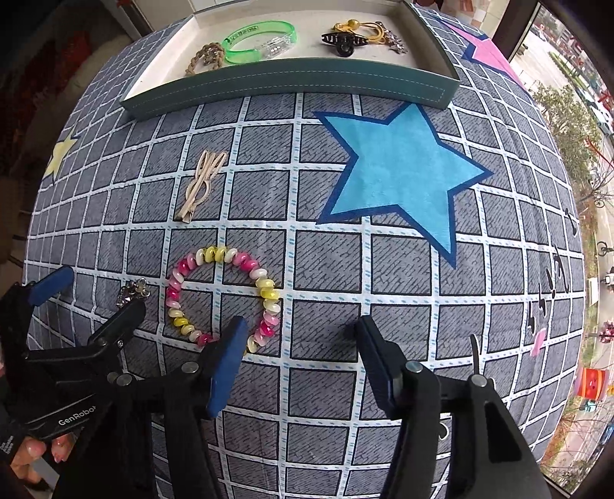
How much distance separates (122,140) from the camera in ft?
0.54

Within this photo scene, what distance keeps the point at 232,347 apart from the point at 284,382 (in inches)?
1.84

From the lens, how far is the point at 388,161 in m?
0.14

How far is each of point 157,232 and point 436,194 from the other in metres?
0.19

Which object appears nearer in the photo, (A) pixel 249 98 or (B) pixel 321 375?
(B) pixel 321 375

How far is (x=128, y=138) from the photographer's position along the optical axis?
0.537ft

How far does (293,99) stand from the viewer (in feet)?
0.49

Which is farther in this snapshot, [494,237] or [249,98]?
[249,98]

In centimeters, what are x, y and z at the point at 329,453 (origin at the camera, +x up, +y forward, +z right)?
(-12.2, 11.3, 1.8)

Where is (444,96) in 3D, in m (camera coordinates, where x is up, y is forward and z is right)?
(0.125, 0.120, 0.108)

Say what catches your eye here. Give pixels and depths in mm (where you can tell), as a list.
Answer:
- silver heart pendant (132, 293): 135 mm
- green bangle (261, 40)
- beige rabbit hair clip (202, 184): 145 mm
- teal tray (291, 82): 138 mm

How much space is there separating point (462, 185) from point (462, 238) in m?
0.04

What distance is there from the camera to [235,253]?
0.438 feet

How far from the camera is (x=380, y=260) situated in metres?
0.13

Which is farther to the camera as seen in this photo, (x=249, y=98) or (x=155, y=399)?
(x=249, y=98)

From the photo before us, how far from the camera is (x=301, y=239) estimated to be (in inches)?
5.25

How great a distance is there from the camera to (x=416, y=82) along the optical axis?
0.12 m

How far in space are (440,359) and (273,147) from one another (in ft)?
0.56
